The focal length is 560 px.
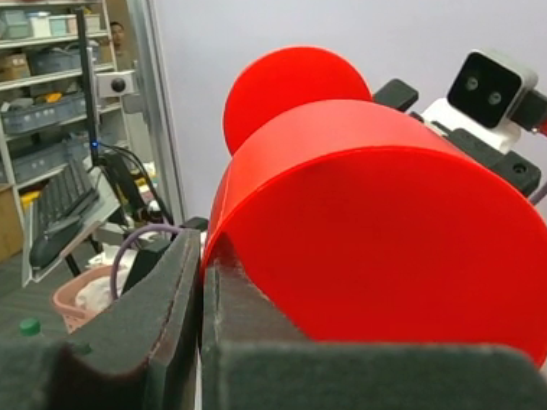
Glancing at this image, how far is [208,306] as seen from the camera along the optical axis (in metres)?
0.096

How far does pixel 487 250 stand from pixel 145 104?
778mm

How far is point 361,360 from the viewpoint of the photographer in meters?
0.035

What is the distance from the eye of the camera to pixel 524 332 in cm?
13.8

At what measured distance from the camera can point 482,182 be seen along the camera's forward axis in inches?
5.39

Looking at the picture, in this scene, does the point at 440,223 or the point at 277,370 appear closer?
the point at 277,370

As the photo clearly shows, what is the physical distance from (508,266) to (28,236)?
96.7cm

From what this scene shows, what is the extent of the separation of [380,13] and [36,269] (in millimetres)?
609

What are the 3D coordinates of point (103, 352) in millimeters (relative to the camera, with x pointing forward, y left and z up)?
(72, 22, -19)

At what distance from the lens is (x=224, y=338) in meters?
0.079

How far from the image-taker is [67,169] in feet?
3.729

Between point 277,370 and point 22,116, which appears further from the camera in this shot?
point 22,116

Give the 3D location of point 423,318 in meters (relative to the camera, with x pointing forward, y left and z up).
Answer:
(0.157, -0.040, -0.030)

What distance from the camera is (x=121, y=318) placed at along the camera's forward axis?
8.7cm

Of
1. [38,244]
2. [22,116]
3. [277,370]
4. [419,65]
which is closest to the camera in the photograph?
[277,370]

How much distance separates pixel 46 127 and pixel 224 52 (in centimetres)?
392.4

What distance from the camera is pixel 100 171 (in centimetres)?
98.5

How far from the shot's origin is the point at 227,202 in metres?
0.133

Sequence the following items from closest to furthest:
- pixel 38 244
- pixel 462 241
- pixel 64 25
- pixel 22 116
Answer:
pixel 462 241, pixel 38 244, pixel 22 116, pixel 64 25

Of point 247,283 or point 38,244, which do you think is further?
point 38,244

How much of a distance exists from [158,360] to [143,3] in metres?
0.823

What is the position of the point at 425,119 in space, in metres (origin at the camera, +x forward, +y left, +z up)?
(0.393, -0.104, 0.060)

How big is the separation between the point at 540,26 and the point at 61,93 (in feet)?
14.052
